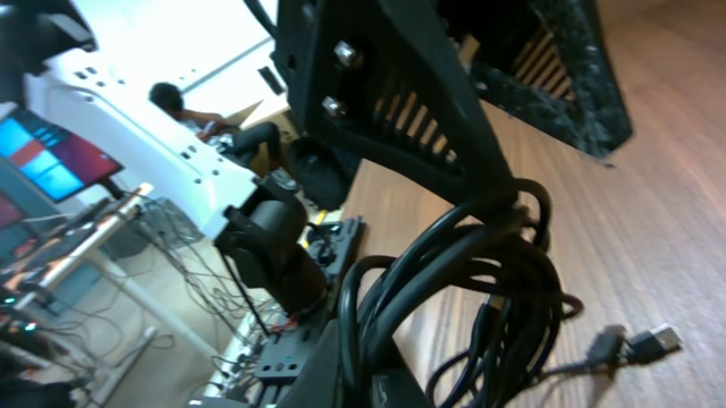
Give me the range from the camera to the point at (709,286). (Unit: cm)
About 26.2 centimeters
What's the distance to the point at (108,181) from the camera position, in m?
About 1.453 meters
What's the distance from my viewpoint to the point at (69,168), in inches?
About 54.6 inches
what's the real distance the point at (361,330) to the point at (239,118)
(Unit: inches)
About 105.1 inches
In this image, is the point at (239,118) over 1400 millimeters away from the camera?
Yes
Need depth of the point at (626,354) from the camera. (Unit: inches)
About 10.0 inches
